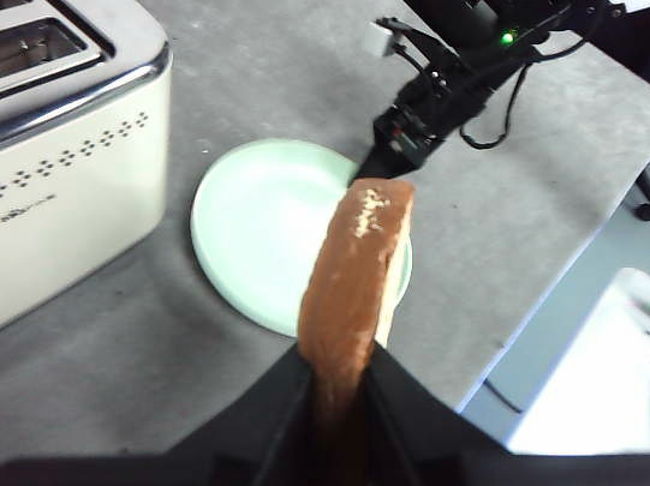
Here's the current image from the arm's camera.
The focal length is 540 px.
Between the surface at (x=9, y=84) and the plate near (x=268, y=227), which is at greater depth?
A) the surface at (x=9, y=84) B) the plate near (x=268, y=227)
B
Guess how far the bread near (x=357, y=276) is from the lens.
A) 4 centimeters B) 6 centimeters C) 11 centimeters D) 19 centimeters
C
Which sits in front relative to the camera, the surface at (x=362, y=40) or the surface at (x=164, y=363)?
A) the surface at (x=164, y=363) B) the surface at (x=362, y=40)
A
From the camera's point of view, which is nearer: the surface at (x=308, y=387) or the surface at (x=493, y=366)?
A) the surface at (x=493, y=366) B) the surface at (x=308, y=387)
B
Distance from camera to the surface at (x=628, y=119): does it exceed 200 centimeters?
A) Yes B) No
B
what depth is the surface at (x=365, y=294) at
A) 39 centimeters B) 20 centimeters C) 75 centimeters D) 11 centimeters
D
